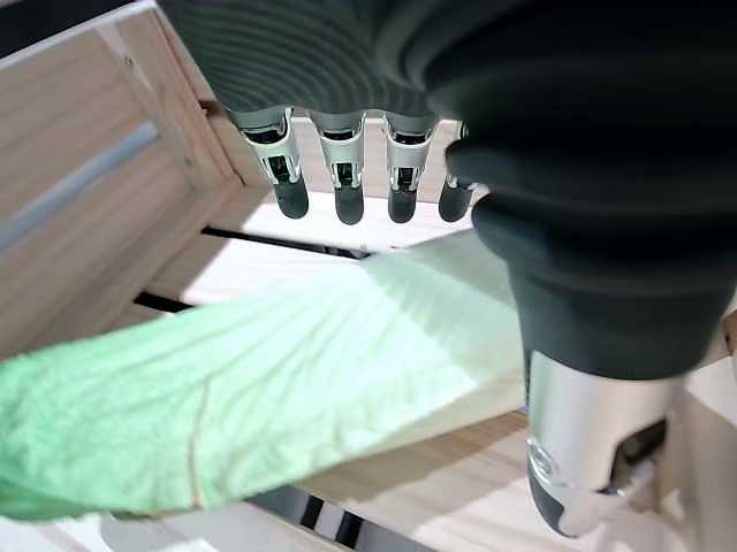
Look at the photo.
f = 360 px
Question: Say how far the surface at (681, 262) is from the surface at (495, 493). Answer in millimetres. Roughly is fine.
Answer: Looks like 152 mm.

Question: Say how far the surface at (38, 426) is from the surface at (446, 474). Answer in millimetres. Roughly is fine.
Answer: Looks like 213 mm.

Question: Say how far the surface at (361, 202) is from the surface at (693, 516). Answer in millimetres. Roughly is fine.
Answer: Looks like 184 mm.

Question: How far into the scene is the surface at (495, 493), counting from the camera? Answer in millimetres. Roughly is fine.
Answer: Depth: 167 mm.

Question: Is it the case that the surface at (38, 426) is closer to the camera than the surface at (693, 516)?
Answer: no

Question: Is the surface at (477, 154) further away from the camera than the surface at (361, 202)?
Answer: no

